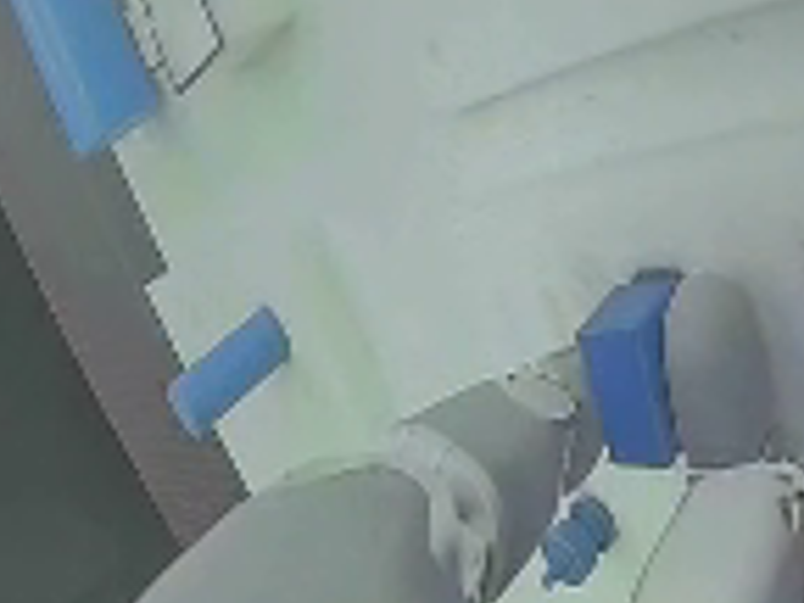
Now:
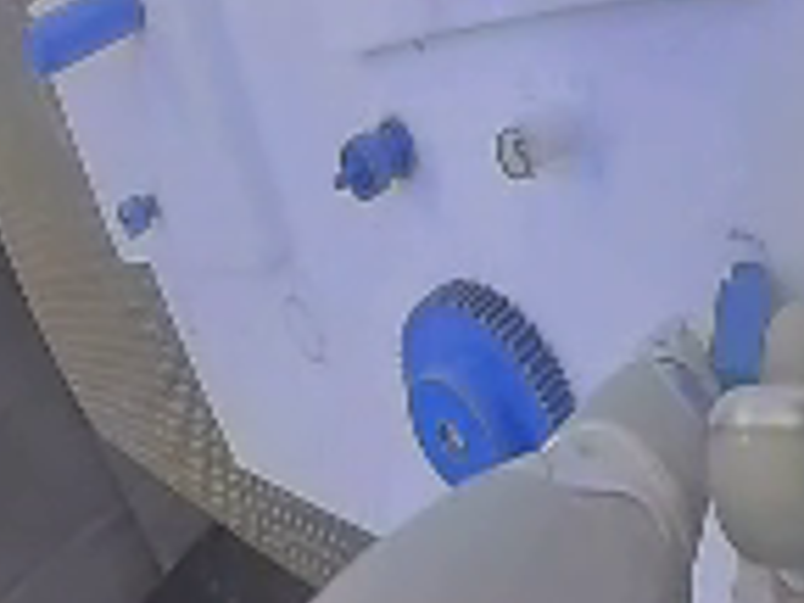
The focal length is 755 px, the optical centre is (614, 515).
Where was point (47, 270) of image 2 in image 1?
[169, 482]
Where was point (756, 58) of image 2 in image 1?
out of view
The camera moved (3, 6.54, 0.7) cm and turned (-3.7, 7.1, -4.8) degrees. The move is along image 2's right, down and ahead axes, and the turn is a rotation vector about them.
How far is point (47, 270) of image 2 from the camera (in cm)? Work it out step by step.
Match in image 1: (169, 482)
Lens distortion: too large to triangulate
Estimated depth ≈ 47.1 cm
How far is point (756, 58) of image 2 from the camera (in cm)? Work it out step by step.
Match in image 1: out of view, so can't triangulate
Estimated depth ≈ 12.0 cm
